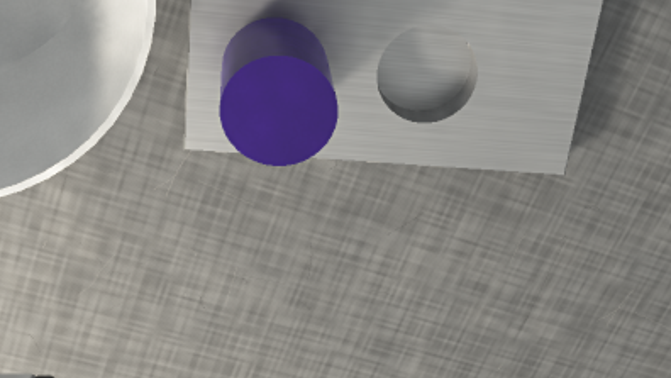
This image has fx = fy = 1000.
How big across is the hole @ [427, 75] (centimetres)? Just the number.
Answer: 3
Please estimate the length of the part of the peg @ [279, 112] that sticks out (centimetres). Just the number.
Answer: 3
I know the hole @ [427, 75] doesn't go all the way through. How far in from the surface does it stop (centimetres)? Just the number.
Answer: 1
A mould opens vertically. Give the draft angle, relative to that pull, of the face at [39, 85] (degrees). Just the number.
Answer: 31
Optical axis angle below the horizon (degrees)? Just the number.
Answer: 64
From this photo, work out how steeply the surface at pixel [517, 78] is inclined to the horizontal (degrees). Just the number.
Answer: 0
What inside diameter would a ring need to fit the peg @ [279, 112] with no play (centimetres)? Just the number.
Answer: 3
